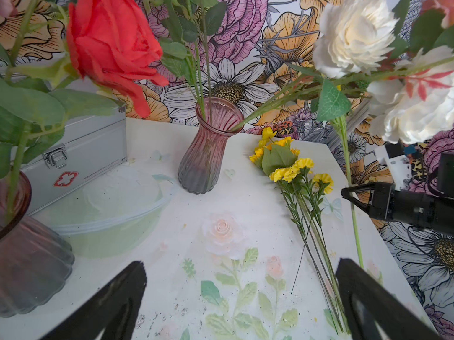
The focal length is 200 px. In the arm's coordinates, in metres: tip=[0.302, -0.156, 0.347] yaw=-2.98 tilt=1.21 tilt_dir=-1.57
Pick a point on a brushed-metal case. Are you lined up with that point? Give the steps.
Brushed-metal case: at (82, 148)
Going straight down, the gripper lands at: (167, 323)
Offset right in the image ≈ -0.207 m
Offset up in the image ≈ 0.222 m
Image right, in the arm's axes = (cos(yaw), sin(yaw)) = (cos(-2.98), sin(-2.98)) = (-0.987, -0.161)
Image up, in the arm's axes = (-sin(yaw), cos(yaw)) = (0.161, -0.987)
Move = offset right × image right + offset up × image up = -0.207 × (-0.987, -0.161) + 0.222 × (0.161, -0.987) = (0.240, -0.186) m
New position = tip + move = (0.302, -0.156) + (0.240, -0.186) = (0.542, -0.342) m
Distance to move = √(0.240² + (-0.186)²) = 0.304 m
Lined up (within 0.02 m)? 0.304 ≥ 0.02, so no
